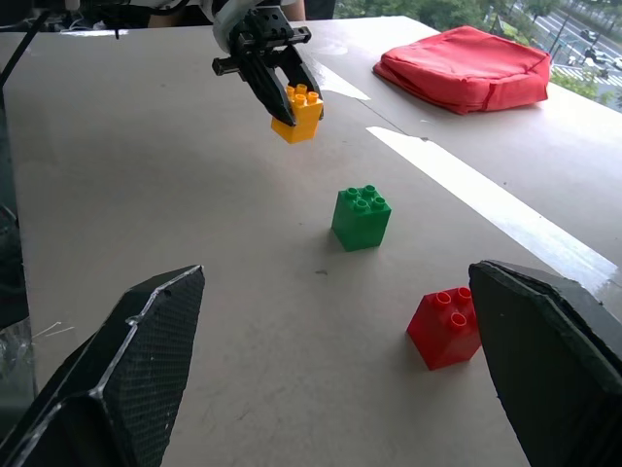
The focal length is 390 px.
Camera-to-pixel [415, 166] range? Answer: Approximately 0.400 m.
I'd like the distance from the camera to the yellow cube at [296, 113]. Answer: Approximately 0.309 m.
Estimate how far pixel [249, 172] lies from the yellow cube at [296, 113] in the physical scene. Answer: Approximately 0.079 m.
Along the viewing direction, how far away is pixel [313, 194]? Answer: Approximately 0.346 m.
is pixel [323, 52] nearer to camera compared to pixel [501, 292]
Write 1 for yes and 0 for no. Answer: 0
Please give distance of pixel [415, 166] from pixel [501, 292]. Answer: Approximately 0.335 m.
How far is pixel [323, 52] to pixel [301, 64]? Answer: Approximately 0.348 m.
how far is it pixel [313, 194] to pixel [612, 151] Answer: Approximately 0.410 m.
